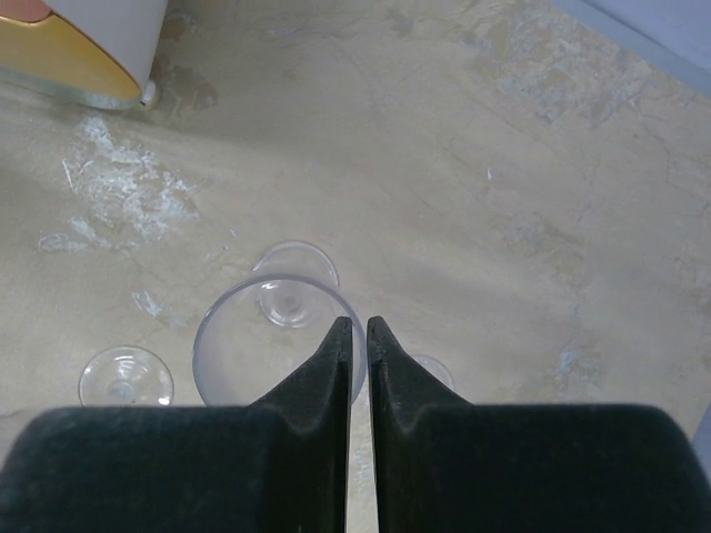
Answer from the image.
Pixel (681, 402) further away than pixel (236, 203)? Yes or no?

Yes

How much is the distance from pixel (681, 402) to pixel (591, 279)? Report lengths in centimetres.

15.2cm

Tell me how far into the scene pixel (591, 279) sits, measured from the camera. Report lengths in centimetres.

37.3cm

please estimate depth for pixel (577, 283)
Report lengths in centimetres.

37.2cm

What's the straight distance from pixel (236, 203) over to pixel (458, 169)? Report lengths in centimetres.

17.6cm

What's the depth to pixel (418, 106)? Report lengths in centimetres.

34.0cm

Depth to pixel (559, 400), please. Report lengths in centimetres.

38.1cm

